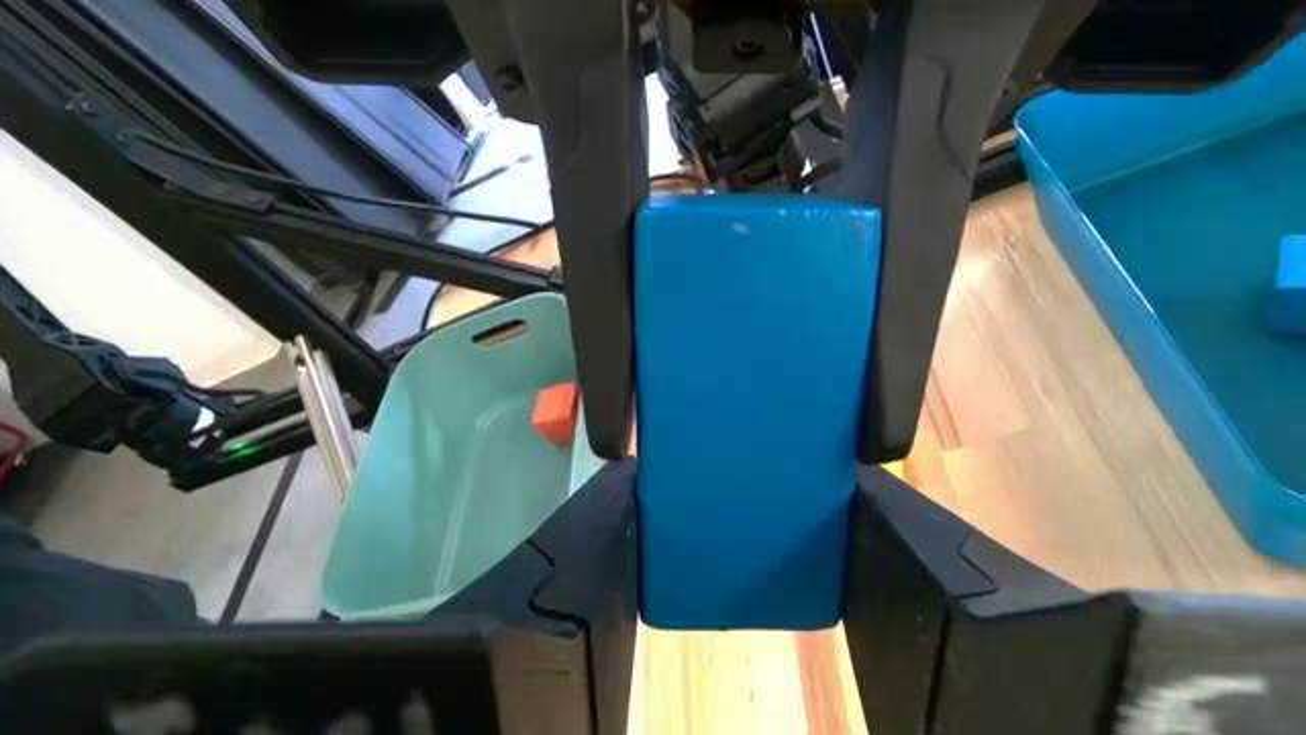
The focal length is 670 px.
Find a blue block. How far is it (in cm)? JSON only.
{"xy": [756, 262], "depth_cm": 8.1}
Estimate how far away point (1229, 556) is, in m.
0.253
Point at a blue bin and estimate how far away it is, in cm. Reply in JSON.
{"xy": [1168, 172], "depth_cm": 37.0}
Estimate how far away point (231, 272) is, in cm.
45.3
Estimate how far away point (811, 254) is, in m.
0.080
